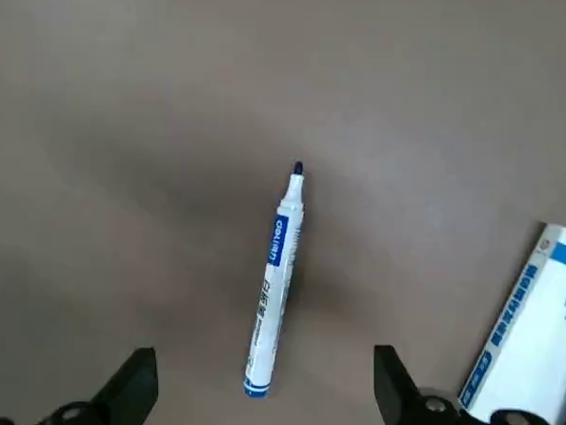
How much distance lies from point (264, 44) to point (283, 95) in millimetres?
30

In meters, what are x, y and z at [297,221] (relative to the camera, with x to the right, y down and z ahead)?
(0.008, 0.005, 0.201)

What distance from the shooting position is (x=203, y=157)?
213 millimetres

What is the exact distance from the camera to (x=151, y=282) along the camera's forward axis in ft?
0.729

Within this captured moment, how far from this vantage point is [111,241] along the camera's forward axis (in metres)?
0.223

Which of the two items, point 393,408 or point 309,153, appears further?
point 309,153

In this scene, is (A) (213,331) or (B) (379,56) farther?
(A) (213,331)

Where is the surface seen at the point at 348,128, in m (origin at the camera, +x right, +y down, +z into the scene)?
(0.036, -0.047, 0.204)

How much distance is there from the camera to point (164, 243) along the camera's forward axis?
0.220m

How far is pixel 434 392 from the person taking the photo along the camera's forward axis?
0.693 ft

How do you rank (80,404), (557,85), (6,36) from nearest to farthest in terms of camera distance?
1. (80,404)
2. (557,85)
3. (6,36)

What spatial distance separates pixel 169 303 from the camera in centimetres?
22.2

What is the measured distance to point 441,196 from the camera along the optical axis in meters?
0.202

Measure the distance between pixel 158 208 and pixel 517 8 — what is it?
0.733ft

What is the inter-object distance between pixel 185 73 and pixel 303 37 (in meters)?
0.069

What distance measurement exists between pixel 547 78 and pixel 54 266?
0.301 meters

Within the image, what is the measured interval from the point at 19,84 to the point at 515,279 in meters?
0.307

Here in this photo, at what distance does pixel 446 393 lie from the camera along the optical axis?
211 millimetres

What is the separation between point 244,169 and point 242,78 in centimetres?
5.0

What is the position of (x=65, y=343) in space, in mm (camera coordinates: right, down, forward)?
(-137, 83, 231)

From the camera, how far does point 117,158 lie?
0.218 m

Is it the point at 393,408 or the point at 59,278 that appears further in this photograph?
the point at 59,278

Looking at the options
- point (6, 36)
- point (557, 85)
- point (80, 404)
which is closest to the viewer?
point (80, 404)
